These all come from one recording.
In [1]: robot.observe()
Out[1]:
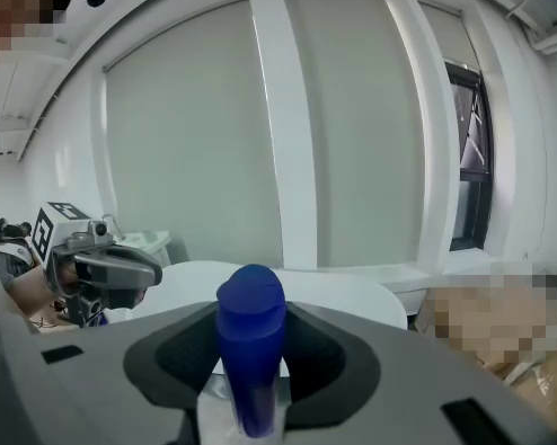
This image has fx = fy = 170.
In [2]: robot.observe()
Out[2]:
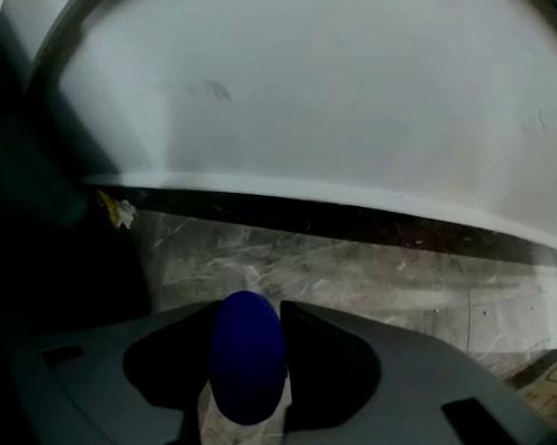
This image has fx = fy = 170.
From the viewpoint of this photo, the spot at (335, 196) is 19.3 cm away.
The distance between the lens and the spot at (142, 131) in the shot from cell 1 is 97.6 cm.
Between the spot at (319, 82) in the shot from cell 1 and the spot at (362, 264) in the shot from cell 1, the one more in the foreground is the spot at (319, 82) in the shot from cell 1.
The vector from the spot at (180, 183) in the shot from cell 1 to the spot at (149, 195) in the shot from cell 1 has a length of 34.5 cm.
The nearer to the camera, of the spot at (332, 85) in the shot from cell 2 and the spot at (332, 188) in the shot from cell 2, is the spot at (332, 85) in the shot from cell 2.
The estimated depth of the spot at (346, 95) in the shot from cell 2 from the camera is 9.9 cm.
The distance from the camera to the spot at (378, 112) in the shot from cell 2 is 10.6 cm.
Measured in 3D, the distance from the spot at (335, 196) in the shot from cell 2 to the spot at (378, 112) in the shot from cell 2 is 10.2 cm.
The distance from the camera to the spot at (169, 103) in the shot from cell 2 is 11.2 cm.
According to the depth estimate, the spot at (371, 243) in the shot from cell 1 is 114.2 cm from the camera.
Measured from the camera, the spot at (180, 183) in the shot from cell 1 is 108.3 cm away.
